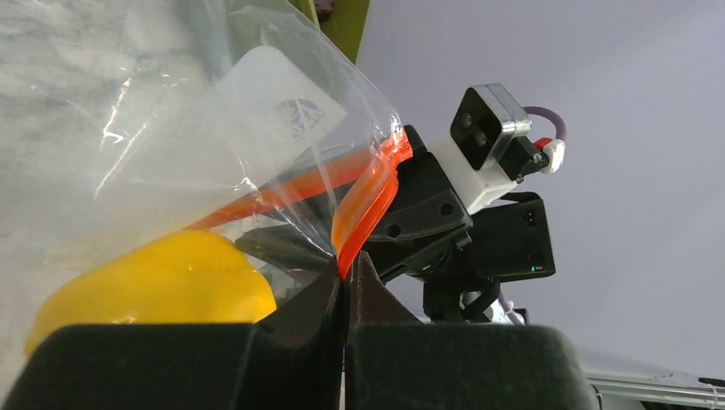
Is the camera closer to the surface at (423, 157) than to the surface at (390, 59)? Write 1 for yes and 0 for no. 1
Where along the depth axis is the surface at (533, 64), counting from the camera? 69.6 centimeters
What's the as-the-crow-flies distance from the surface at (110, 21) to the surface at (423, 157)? 31.8 centimeters
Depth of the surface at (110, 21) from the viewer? 33.5 centimeters
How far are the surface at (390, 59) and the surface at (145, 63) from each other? 48.6 centimeters
